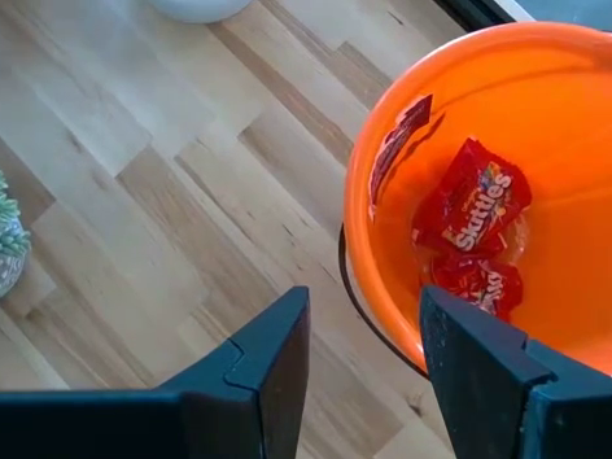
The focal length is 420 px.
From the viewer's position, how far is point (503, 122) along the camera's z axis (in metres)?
0.245

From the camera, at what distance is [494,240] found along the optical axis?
11.24 inches

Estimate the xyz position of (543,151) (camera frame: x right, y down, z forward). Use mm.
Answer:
(148, -49, 251)

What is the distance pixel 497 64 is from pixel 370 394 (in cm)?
23.3

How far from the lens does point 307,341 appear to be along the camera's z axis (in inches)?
3.78

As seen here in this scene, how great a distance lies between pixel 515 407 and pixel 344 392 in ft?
0.864

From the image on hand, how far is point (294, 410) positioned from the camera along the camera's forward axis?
0.085 m

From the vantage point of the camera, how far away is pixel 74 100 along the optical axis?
1.123 feet

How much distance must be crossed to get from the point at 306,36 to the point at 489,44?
0.182m

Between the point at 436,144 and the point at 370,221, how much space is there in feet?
0.376

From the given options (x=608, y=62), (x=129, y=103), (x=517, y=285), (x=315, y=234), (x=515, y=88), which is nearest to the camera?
(x=608, y=62)

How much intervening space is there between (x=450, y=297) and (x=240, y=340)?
0.164 ft

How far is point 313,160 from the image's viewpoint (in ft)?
1.053

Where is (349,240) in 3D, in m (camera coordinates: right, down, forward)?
(0.019, 0.005, 0.182)

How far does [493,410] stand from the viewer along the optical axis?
0.219 ft

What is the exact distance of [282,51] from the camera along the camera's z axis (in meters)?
0.329

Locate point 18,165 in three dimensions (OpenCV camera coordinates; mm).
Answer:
(-226, -51, 342)

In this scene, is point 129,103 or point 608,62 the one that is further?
point 129,103

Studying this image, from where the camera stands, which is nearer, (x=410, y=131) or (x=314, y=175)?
(x=410, y=131)

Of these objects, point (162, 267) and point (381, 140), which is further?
point (162, 267)

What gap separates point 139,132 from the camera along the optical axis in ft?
1.100

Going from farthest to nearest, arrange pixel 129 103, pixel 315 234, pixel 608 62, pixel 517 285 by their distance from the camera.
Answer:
pixel 129 103 > pixel 315 234 > pixel 517 285 > pixel 608 62

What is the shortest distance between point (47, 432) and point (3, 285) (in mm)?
330
